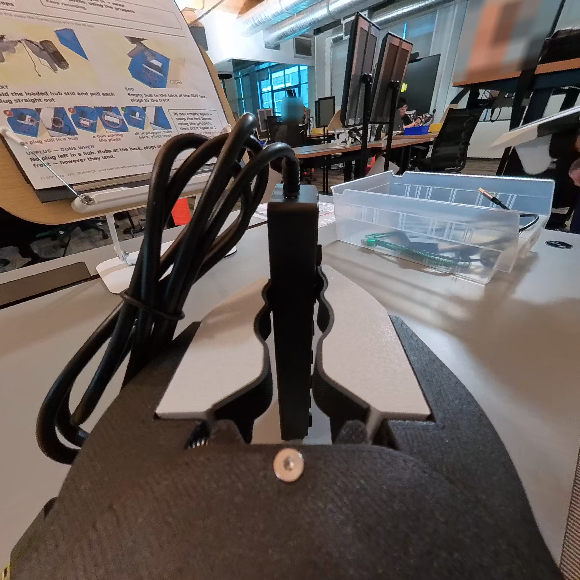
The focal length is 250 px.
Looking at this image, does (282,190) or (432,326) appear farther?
(432,326)

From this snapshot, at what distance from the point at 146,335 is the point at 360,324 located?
0.073 m

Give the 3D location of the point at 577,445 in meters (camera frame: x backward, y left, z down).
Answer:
(-0.169, -0.198, 0.108)

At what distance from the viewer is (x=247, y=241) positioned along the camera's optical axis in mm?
542

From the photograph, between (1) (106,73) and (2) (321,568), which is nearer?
(2) (321,568)

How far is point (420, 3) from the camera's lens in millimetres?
4799

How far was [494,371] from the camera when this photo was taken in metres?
0.224

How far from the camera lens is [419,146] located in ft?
11.015

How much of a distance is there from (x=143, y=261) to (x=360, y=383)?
7.3 centimetres

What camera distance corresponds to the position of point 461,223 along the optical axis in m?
0.329

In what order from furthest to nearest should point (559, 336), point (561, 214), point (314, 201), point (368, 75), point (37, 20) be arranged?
point (561, 214) → point (368, 75) → point (37, 20) → point (559, 336) → point (314, 201)

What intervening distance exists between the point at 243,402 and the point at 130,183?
0.377 m

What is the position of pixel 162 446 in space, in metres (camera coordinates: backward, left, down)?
(-0.056, 0.029, 0.035)

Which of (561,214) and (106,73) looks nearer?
(106,73)

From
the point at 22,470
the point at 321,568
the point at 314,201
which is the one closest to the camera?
the point at 321,568

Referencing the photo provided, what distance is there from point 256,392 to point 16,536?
212 millimetres

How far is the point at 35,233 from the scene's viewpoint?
179.1 centimetres

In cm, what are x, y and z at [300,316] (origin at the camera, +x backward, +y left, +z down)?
(-12.0, -0.5, 1.3)

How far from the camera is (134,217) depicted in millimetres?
3584

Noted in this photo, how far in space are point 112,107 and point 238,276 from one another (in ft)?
0.887

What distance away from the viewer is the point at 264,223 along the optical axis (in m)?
0.649

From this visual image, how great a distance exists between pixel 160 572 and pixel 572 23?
6756 millimetres

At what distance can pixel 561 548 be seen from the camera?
0.129 m
